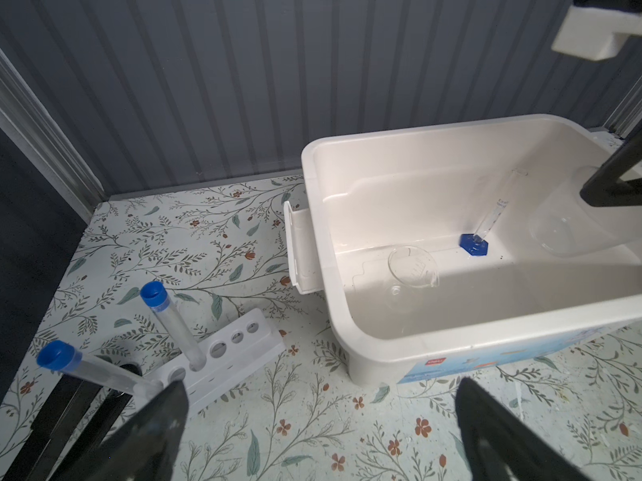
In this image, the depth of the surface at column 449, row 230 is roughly 43.1 cm.
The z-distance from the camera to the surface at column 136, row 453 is 6.9 cm.
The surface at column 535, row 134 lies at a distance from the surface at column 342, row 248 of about 28.3 cm.
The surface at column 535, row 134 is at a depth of 33.5 cm.
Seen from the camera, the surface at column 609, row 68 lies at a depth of 56.8 cm.
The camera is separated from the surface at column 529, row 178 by 36.1 cm.
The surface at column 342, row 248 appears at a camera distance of 41.6 cm.
